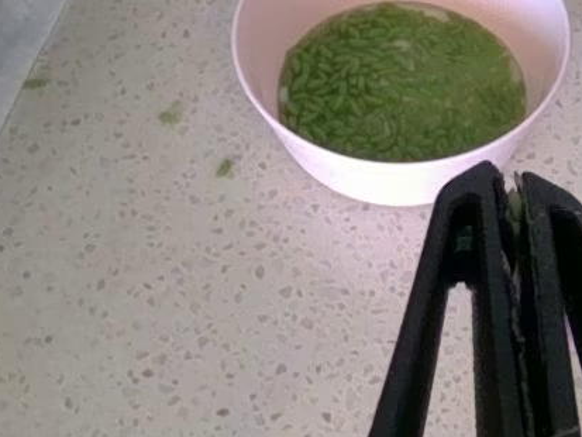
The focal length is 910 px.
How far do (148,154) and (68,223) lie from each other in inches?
1.46

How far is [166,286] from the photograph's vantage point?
0.31 meters

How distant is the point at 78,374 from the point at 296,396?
0.229ft

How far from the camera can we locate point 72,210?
331 millimetres

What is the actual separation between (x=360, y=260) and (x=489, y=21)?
0.10 metres

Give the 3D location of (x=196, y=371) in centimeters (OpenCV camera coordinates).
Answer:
(-2.9, 4.8, 29.2)

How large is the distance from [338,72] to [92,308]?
0.387 ft

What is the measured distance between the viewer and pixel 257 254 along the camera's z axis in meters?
0.31

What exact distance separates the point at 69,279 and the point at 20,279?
17mm

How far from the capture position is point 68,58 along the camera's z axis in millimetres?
366

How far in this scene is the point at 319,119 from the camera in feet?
1.05

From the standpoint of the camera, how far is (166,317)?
0.996ft

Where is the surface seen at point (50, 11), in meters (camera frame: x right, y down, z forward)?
(-0.093, -0.081, 0.377)

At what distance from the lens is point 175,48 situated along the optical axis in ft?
1.19

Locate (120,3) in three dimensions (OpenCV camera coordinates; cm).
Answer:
(-6.6, -8.6, 37.8)

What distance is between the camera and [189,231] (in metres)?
0.32

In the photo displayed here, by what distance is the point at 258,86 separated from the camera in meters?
0.31
